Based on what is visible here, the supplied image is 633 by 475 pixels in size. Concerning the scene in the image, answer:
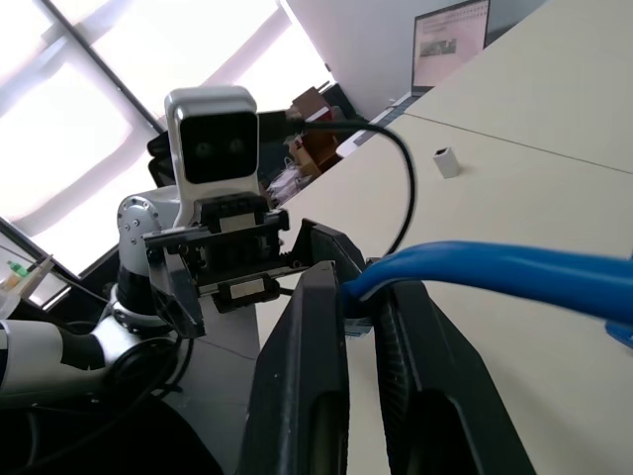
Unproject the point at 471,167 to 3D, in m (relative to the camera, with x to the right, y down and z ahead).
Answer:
(0.189, -0.085, 0.472)

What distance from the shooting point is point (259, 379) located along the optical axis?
6.4 cm

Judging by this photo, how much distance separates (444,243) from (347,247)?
0.114 metres

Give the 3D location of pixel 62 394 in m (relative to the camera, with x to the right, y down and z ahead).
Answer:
(-0.206, 0.128, 0.317)

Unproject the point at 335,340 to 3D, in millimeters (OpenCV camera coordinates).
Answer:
(4, 17, 66)

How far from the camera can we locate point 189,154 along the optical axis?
0.610 ft

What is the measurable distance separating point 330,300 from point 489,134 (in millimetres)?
502

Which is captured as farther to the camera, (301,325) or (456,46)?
(456,46)

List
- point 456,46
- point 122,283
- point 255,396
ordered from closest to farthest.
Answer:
point 255,396 < point 122,283 < point 456,46

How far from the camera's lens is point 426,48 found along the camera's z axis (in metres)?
1.090

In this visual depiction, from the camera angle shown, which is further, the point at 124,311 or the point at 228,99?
the point at 124,311

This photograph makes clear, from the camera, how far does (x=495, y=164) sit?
1.473 feet

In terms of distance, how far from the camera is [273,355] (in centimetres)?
6.6

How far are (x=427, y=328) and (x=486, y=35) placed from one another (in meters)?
1.013

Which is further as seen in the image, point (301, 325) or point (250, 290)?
point (250, 290)

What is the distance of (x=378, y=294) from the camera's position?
0.079 m

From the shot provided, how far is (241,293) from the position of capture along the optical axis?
20.3cm

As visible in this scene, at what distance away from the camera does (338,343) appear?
0.216 feet

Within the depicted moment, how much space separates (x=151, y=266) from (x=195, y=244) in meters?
0.025

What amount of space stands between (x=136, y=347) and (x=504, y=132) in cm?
47.5

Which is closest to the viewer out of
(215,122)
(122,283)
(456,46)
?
(215,122)

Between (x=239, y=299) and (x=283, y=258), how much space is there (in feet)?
0.103

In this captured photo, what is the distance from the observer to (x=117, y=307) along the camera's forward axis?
345 mm
